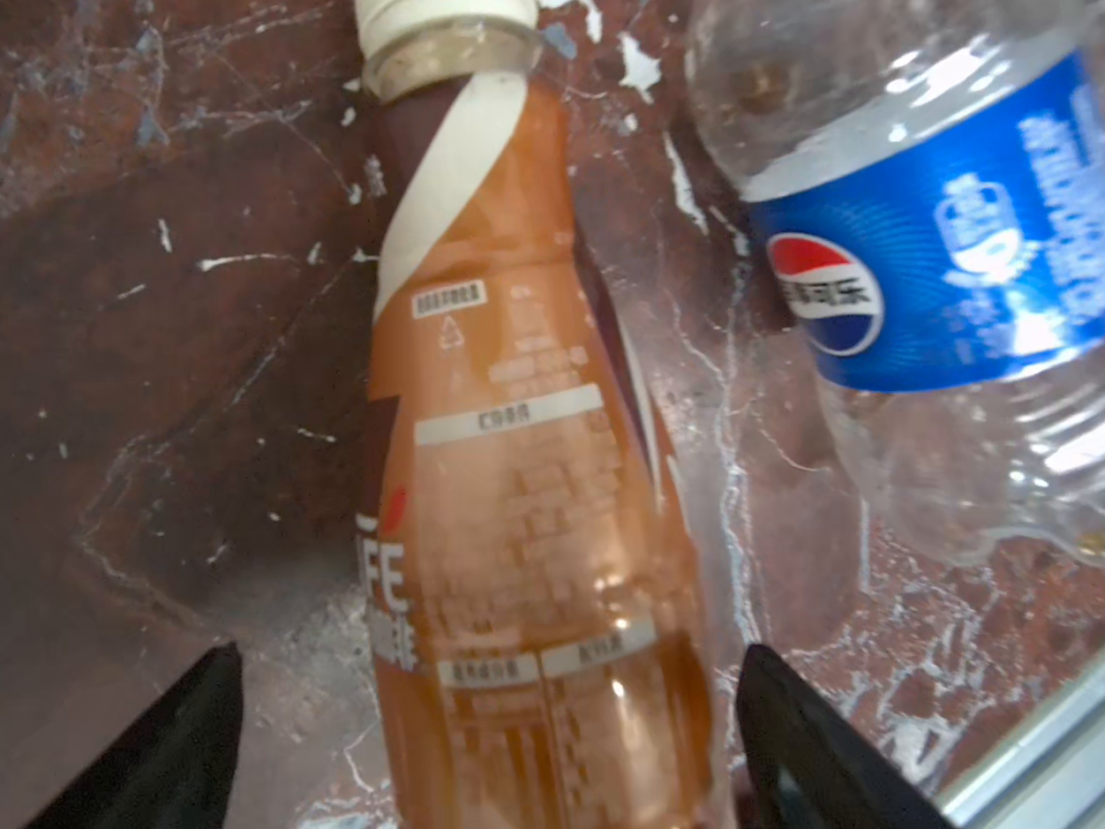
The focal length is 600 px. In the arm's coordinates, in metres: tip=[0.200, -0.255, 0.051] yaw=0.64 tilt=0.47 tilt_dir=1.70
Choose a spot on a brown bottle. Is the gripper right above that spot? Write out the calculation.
Brown bottle: pixel (497, 387)
Where the gripper would land: (483, 688)
Error right in the picture ≈ 0.000 m
Error up in the picture ≈ 0.046 m
Picture right, in the arm's axes = (cos(yaw), sin(yaw)) = (cos(0.64), sin(0.64)) = (0.802, 0.597)
Picture up, in the arm's axes = (-sin(yaw), cos(yaw)) = (-0.597, 0.802)
Move = error right · picture right + error up · picture up = 0.000 · (0.802, 0.597) + 0.046 · (-0.597, 0.802) = (-0.027, 0.037) m
Goal = tip + move = (0.200, -0.255) + (-0.027, 0.037) = (0.173, -0.218) m
Distance to move = √((-0.027)² + 0.037²) = 0.046 m
Lined up (within 0.02 m)? 0.046 ≥ 0.02, so no
